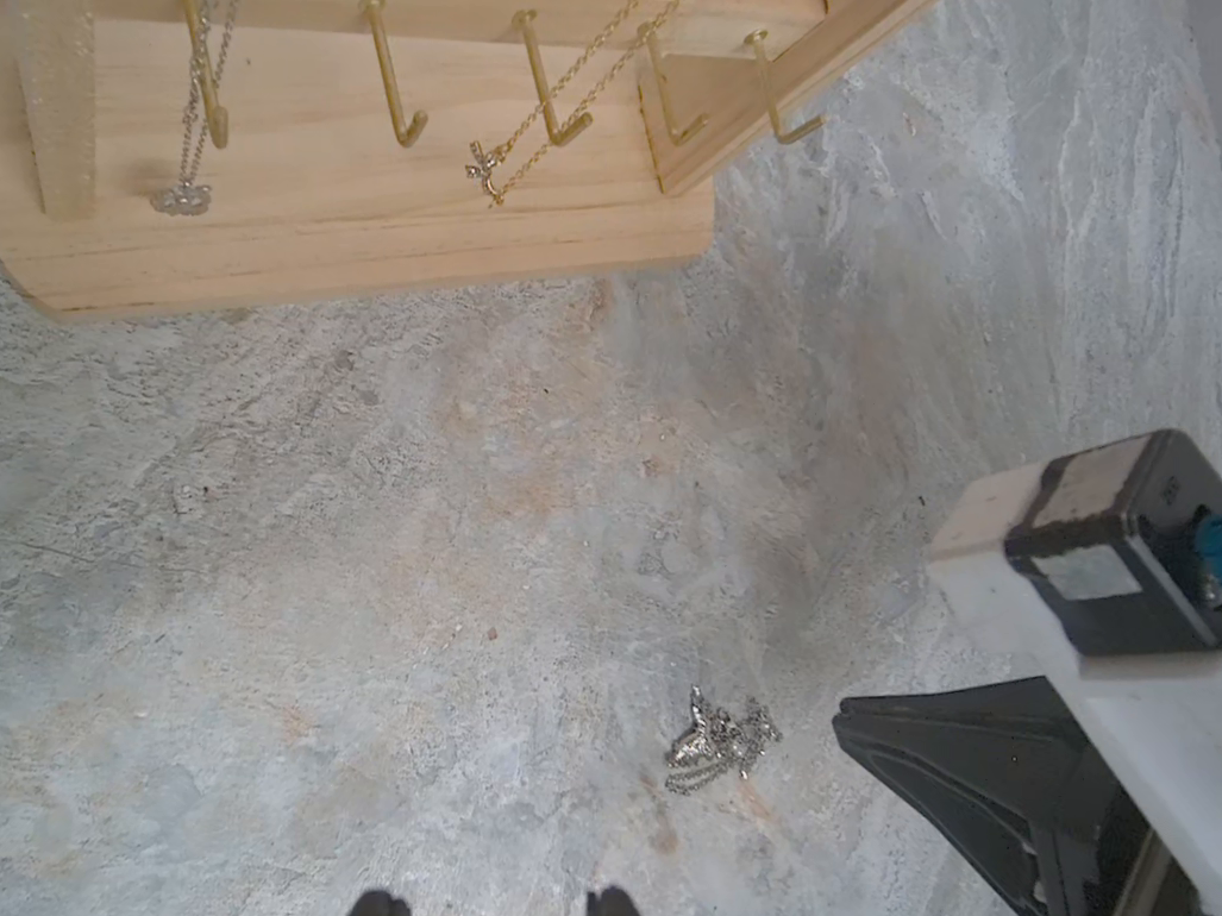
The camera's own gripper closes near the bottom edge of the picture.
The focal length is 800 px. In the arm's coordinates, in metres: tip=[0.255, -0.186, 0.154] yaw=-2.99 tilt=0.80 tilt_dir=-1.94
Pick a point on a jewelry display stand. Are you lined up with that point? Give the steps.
Jewelry display stand: pixel (383, 29)
Going straight down, the gripper lands at: (260, 760)
Gap right in the picture: about 0.000 m
Gap up in the picture: about 0.154 m
Picture right, in the arm's axes = (cos(yaw), sin(yaw)) = (cos(-2.99), sin(-2.99)) = (-0.989, -0.151)
Picture up, in the arm's axes = (-sin(yaw), cos(yaw)) = (0.151, -0.989)
Move = gap right * picture right + gap up * picture up = 0.000 * (-0.989, -0.151) + 0.154 * (0.151, -0.989) = (0.023, -0.152) m
New position = tip + move = (0.255, -0.186) + (0.023, -0.152) = (0.278, -0.338) m
Distance to move = sqrt(0.023^2 + (-0.152)^2) = 0.154 m
Lined up (within 0.02 m)? 0.154 >= 0.02, so no
